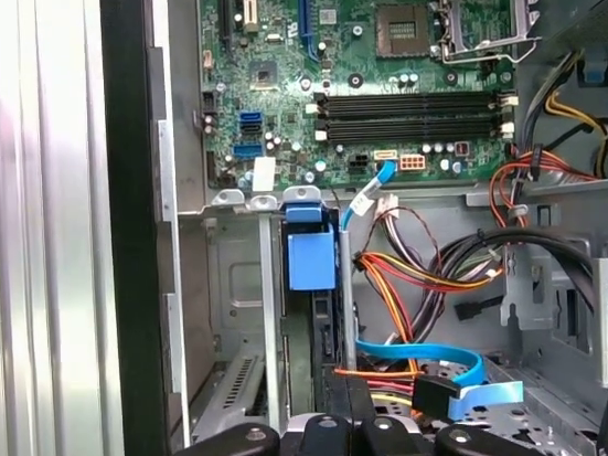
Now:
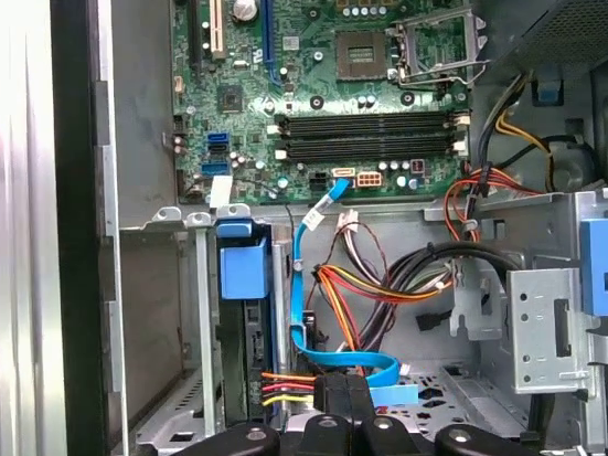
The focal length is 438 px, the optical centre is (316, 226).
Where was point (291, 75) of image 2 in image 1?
[329, 51]
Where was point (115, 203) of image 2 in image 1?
[173, 186]
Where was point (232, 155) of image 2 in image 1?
[267, 135]
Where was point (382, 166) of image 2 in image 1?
[426, 148]
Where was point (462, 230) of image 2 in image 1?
[509, 215]
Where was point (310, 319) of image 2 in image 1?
[353, 309]
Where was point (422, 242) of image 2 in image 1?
[466, 228]
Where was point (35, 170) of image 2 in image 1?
[49, 151]
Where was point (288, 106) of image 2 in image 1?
[325, 84]
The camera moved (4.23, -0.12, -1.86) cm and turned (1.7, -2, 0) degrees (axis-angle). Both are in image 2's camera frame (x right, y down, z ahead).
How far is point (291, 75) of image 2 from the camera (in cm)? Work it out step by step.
Same point in image 1: (329, 51)
Lens distortion: small
Without the rotation = (329, 51) rotated by (-1.7, 2, 0) degrees = (344, 66)
Disparity in x = 344 - 291 = 53 px
Pixels from centre = 344 - 316 = 28 px
Depth = (focal length · move right - pixels from centre · move ahead) / disparity = (438 · 4.23 - 28 · (-1.86)) / 53 = (1852.74 - (-52.08)) / 53 = 1904.82 / 53 = 35.9 cm
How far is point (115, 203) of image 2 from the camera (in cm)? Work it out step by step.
Same point in image 1: (173, 186)
Lens distortion: small
Without the rotation = (173, 186) rotated by (-1.7, 2, 0) degrees = (190, 199)
Disparity in x = 190 - 115 = 75 px
Pixels from centre = 190 - 316 = -126 px
Depth = (focal length · move right - pixels from centre · move ahead) / disparity = (438 · 4.23 - (-126) · (-1.86)) / 75 = (1852.74 - 234.36) / 75 = 1618.38 / 75 = 21.6 cm
